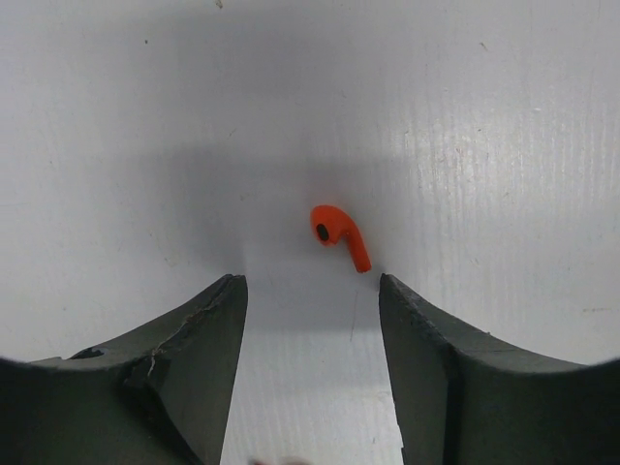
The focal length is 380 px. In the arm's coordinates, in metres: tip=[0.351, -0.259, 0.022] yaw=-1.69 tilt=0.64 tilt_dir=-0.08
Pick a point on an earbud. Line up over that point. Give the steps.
Earbud: at (332, 225)
Going straight down, the gripper lands at: (310, 279)
Gap right in the image ≈ 0.008 m
Gap up in the image ≈ 0.023 m
Image right, in the arm's axes = (cos(yaw), sin(yaw)) = (cos(-1.69), sin(-1.69)) = (-0.119, -0.993)
Image up, in the arm's axes = (-sin(yaw), cos(yaw)) = (0.993, -0.119)
Move = gap right × image right + gap up × image up = 0.008 × (-0.119, -0.993) + 0.023 × (0.993, -0.119) = (0.022, -0.011) m
Goal = tip + move = (0.351, -0.259) + (0.022, -0.011) = (0.373, -0.270) m
Length of the move = √(0.022² + (-0.011)²) = 0.025 m
Lined up already (within 0.02 m)? 0.025 ≥ 0.02, so no
